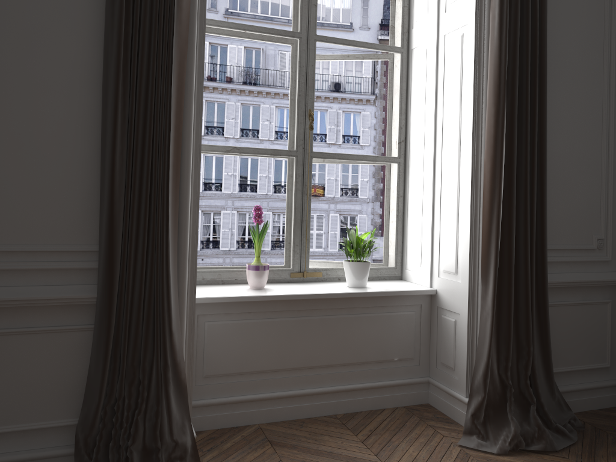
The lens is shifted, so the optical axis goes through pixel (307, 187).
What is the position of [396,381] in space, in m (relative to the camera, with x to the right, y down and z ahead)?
(0.52, 1.14, 3.13)

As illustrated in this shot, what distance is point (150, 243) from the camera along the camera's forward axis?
7.37 ft

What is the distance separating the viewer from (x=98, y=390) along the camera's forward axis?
6.99 ft

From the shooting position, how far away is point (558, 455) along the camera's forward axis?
8.50 ft

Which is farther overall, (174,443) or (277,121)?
(277,121)

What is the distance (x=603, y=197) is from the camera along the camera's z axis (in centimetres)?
326

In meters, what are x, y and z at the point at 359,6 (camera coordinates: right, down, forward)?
(0.62, -2.20, 6.45)

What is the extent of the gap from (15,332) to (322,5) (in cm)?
524

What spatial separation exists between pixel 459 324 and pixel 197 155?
5.67ft

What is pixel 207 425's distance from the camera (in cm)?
274

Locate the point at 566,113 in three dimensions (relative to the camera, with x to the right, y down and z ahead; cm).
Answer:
(155, -44, 318)

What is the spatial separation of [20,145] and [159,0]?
2.73ft

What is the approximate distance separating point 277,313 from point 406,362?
887mm

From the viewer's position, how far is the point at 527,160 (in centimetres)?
286

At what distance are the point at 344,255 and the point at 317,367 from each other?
11.2 feet

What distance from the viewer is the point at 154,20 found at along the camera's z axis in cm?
225

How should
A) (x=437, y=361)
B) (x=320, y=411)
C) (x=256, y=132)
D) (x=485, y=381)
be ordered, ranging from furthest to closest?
1. (x=256, y=132)
2. (x=437, y=361)
3. (x=320, y=411)
4. (x=485, y=381)

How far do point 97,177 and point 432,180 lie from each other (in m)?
1.93

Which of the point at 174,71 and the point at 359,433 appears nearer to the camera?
the point at 174,71

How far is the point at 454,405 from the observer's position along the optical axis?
297cm

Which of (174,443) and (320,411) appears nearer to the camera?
(174,443)

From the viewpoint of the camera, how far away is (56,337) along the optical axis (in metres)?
2.19

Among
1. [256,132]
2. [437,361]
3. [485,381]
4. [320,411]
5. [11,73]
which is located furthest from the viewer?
[256,132]
